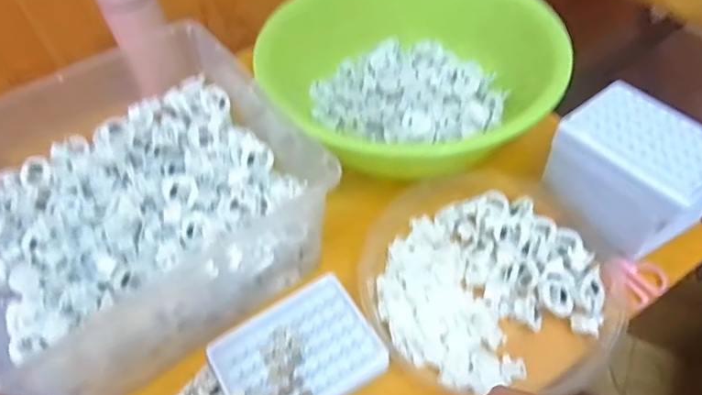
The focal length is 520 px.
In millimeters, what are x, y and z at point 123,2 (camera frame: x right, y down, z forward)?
(-253, -217, 576)

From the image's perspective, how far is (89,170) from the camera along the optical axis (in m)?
0.54

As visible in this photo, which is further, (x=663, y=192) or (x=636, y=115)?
(x=636, y=115)

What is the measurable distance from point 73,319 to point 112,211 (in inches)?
4.23

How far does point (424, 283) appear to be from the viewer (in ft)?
1.62

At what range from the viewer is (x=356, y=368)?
0.44 m

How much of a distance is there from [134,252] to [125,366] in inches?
4.52

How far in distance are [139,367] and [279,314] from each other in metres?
0.12

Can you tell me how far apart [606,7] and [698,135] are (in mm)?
761

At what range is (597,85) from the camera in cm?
119.5

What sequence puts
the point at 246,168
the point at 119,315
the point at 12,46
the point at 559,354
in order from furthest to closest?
the point at 12,46 → the point at 246,168 → the point at 559,354 → the point at 119,315

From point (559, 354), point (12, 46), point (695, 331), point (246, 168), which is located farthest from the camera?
point (695, 331)

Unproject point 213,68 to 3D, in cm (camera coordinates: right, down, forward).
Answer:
(-15.4, -14.5, 57.9)

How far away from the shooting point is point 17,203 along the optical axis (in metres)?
0.51

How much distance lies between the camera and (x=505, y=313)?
1.583 feet

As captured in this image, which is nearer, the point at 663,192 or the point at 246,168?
the point at 663,192

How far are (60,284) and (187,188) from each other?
13.7 centimetres

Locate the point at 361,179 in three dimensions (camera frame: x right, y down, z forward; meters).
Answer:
(0.012, -0.020, 0.570)

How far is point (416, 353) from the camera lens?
45.5 cm

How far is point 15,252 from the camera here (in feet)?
1.61

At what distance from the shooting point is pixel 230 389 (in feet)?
1.42

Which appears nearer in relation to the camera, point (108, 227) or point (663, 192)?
point (663, 192)

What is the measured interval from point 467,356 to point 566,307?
0.337 feet
